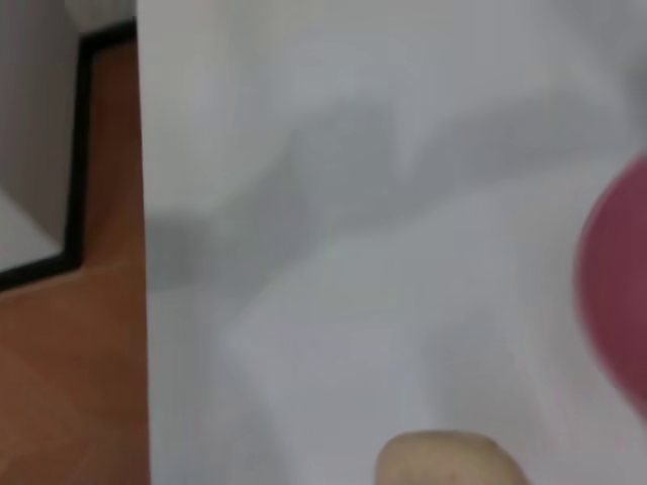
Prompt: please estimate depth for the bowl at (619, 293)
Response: 13.7 inches.

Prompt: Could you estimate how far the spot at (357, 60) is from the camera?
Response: 19.6 inches.

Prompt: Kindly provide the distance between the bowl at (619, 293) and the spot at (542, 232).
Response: 2.3 inches.

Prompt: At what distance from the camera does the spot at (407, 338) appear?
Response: 14.5 inches.

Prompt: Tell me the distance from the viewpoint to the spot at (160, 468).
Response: 14.4 inches.

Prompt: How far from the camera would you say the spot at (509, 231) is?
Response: 15.3 inches.

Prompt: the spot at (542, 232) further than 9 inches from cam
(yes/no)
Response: Yes.

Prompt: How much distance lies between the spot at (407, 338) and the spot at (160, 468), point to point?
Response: 6.5 inches.

